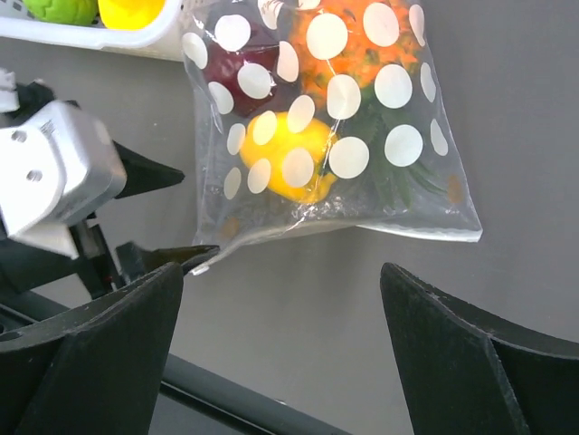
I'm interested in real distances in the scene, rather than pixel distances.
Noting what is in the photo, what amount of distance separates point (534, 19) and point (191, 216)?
37.1 centimetres

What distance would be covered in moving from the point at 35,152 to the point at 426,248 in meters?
0.291

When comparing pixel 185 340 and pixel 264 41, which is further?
pixel 185 340

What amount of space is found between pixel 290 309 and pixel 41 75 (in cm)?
41.7

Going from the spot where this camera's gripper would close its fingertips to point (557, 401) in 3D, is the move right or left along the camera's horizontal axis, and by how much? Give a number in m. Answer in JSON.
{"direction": "right", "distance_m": 0.046}

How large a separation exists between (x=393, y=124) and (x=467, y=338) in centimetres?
20.4

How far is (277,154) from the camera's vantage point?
0.914 ft

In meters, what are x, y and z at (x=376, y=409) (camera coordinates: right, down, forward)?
(0.079, 0.169, 0.316)

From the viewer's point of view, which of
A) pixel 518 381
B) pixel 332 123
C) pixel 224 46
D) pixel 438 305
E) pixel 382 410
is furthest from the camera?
pixel 382 410

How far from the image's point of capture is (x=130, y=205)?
0.390 m

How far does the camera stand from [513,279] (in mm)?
300

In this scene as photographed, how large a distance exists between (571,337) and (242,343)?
0.285 m

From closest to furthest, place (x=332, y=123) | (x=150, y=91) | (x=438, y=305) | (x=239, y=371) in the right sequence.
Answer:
(x=438, y=305) < (x=332, y=123) < (x=239, y=371) < (x=150, y=91)

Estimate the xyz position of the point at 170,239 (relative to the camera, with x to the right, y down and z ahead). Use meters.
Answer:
(-0.126, 0.020, 0.376)

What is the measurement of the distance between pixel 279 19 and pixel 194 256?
192mm

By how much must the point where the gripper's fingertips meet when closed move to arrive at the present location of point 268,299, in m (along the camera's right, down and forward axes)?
(-0.017, 0.057, 0.198)

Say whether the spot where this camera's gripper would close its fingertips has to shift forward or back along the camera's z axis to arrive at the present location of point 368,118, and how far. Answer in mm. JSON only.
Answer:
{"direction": "forward", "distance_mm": 105}

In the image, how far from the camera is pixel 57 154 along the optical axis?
14.6 centimetres

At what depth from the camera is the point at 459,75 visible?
32.4cm

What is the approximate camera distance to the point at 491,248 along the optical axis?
1.003 feet

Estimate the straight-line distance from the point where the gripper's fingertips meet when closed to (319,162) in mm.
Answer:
131

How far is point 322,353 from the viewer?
331mm

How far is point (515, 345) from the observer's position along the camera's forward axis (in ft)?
0.222

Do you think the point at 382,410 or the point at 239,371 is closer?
the point at 382,410

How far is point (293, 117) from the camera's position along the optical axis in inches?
10.78

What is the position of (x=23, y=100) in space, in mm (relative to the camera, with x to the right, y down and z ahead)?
(-116, -52, 152)

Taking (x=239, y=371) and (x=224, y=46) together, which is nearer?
(x=224, y=46)
